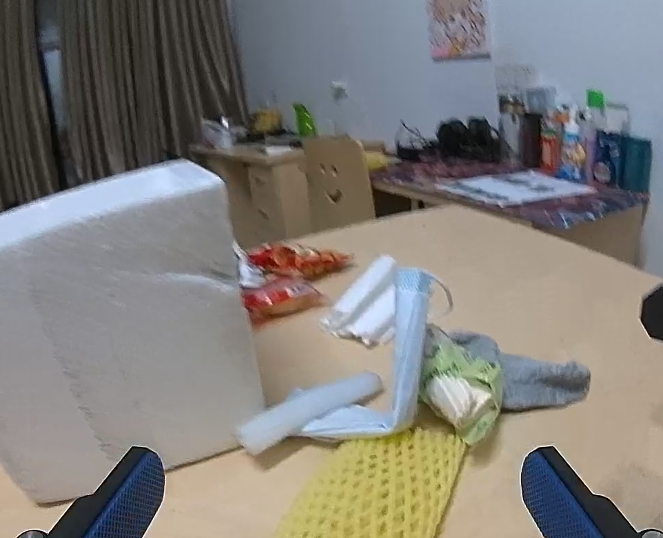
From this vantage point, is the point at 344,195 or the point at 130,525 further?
the point at 344,195

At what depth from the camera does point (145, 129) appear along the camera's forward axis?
10.364 ft

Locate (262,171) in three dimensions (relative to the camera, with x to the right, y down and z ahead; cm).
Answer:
(-30.0, -42.8, 180.9)

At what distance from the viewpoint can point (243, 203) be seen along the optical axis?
7.585ft

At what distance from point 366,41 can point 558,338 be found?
6.102 feet

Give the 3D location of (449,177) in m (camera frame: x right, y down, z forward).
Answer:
(0.279, -0.225, 0.979)

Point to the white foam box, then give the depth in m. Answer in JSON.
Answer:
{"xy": [92, 328], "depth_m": 0.180}

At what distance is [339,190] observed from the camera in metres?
1.124

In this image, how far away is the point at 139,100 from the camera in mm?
3061

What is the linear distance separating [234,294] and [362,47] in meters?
1.962

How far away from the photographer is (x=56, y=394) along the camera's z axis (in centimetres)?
17.9

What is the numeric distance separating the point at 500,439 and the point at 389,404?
0.255ft

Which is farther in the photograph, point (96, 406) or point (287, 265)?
point (287, 265)

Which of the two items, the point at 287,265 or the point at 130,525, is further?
the point at 287,265

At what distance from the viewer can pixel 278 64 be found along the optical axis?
2.705 m

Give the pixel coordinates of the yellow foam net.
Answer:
[374, 524]

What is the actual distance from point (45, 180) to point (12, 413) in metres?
3.563

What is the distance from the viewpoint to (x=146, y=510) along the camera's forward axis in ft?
0.278

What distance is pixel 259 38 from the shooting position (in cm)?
285.7
